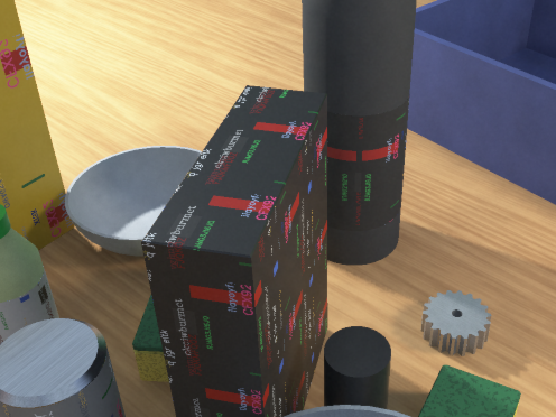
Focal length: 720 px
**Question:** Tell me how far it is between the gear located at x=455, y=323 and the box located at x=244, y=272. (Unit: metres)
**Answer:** 0.275 meters

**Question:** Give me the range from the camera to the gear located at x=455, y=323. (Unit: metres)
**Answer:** 0.560 meters

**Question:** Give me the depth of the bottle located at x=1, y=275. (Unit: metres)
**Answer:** 0.507 meters

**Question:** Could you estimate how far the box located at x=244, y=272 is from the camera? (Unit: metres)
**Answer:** 0.343 meters

